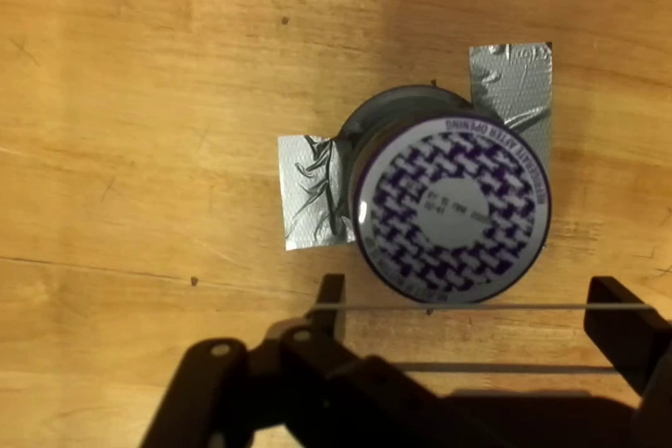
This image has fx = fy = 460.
How far off is the purple-and-white lid from whoever took this picture in centimeters? -> 14.5
Measure the width of the purple-and-white lid from the image. Give it in centimeters. -> 6.2
